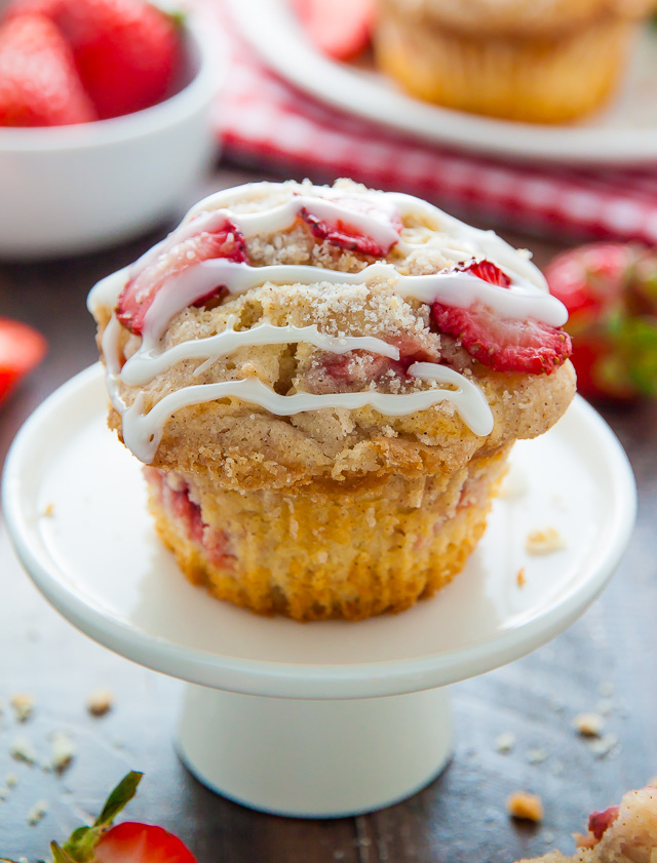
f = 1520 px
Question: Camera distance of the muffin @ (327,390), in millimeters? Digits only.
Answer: 252

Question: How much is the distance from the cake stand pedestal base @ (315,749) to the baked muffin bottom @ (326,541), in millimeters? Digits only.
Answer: 45

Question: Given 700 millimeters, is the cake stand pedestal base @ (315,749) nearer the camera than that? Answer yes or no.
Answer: Yes.

